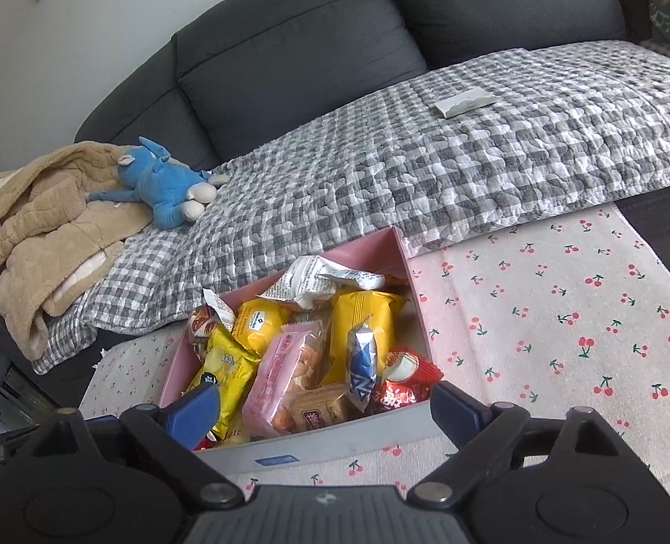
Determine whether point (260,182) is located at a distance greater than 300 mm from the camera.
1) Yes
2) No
1) Yes
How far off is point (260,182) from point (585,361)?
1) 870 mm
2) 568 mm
2) 568 mm
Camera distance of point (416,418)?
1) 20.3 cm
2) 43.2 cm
1) 20.3 cm
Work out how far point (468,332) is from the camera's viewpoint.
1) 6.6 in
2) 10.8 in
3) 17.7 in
2) 10.8 in
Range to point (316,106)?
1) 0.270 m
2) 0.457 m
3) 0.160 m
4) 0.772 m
4) 0.772 m
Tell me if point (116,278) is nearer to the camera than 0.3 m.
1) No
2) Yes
1) No
